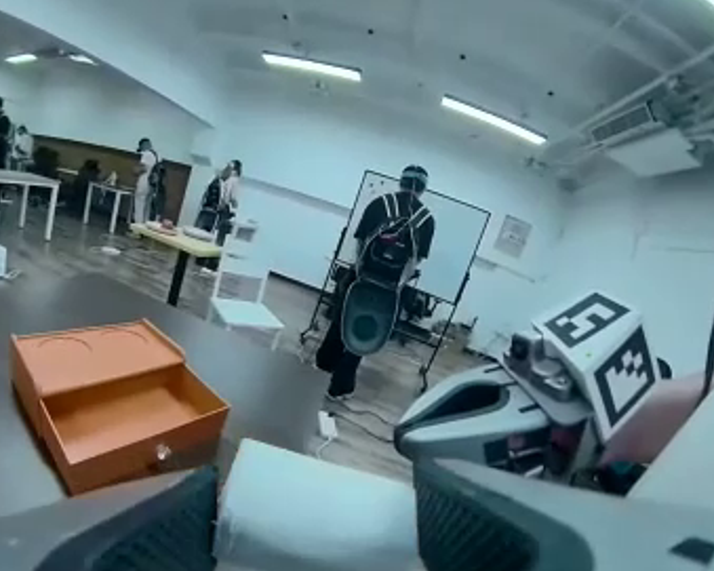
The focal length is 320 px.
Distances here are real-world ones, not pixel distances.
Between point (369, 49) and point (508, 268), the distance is 3.70 m.
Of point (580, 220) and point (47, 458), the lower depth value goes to point (47, 458).
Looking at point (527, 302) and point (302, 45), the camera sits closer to point (302, 45).
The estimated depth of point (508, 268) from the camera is 4.97 m.
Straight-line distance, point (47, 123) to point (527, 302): 8.62 m.
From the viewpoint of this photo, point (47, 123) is 3.69 m away.
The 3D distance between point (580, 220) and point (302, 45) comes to 4.56 m.
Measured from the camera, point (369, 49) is 3.57 m away.
